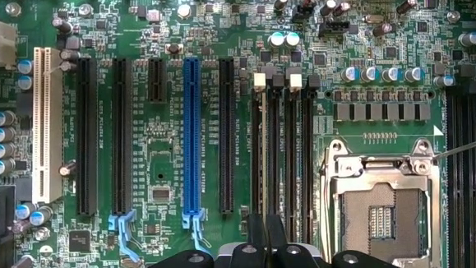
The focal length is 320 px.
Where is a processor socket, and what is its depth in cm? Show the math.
Pixel: (385, 206)
Edges: (321, 211), (439, 209)
Size in pixels = √((439 - 321)² + (211 - 209)²) = 118 px
Actual size ≈ 7.6 cm
Depth = focal length × actual size / size in pixels = 320 × 7.6 / 118 = 20.6 cm
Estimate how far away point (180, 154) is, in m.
0.20
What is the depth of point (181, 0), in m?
0.20
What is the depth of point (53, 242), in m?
0.19
